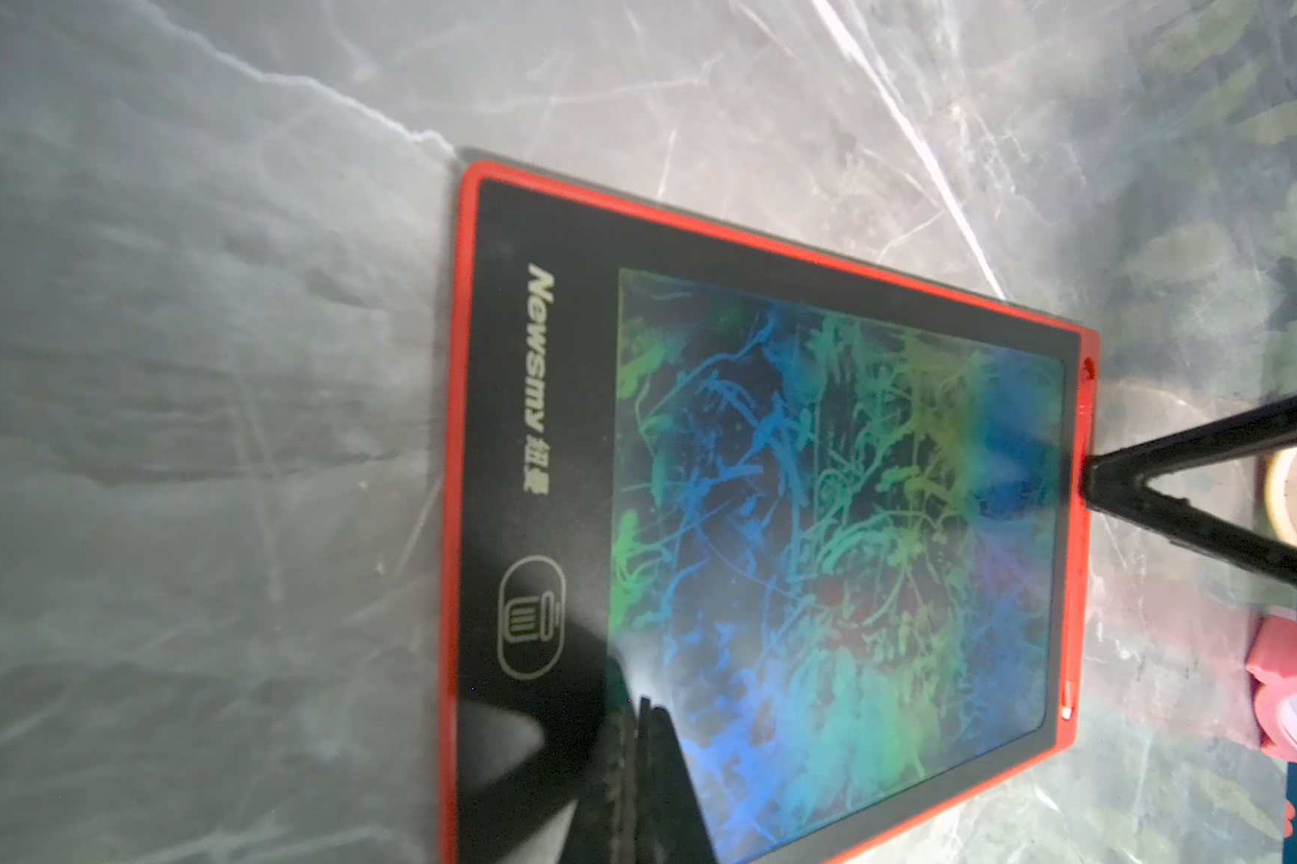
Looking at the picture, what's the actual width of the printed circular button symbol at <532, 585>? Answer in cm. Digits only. 1.1
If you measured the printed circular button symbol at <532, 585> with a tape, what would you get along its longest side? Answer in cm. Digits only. 2.0
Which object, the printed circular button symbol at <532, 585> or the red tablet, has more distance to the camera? red tablet
